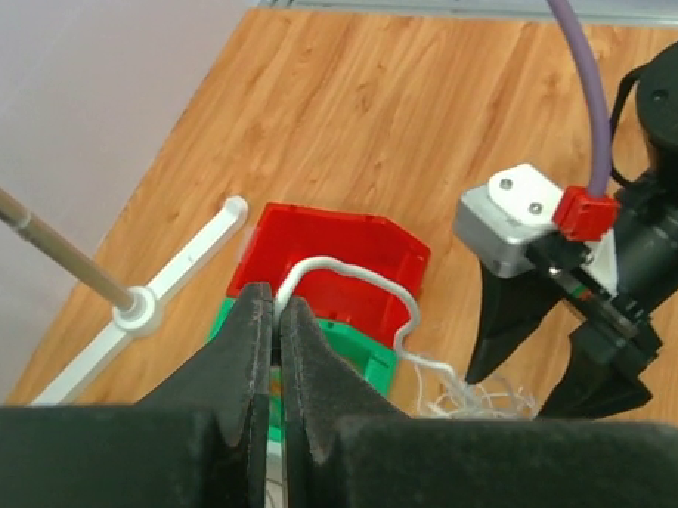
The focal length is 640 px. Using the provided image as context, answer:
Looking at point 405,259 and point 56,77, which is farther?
point 56,77

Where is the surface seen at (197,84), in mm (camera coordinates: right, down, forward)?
(-219, -260, 955)

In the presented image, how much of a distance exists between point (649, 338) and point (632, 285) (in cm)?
3.8

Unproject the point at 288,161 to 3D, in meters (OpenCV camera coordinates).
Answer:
(-0.068, -0.122, 0.835)

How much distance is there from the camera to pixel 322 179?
804 mm

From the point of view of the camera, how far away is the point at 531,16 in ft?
2.931

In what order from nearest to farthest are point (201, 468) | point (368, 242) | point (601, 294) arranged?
point (201, 468)
point (601, 294)
point (368, 242)

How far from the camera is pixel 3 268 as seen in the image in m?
0.721

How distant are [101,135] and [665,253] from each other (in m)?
0.694

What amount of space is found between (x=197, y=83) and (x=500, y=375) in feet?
2.035

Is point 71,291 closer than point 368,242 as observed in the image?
No

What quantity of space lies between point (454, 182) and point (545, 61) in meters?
0.205

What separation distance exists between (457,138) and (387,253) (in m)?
0.185

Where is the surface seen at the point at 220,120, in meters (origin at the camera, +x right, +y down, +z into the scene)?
(-0.173, -0.194, 0.908)

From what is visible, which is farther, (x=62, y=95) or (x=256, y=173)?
(x=256, y=173)

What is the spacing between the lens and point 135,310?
739 millimetres

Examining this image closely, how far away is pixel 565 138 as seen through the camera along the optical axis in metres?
0.739

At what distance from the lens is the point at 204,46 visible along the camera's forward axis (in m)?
0.953

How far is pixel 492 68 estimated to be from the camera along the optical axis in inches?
32.29

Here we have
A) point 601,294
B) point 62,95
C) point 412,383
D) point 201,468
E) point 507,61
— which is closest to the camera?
point 201,468

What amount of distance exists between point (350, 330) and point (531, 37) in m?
0.472

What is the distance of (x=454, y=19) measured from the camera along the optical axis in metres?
0.881

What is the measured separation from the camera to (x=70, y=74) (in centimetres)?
74.2
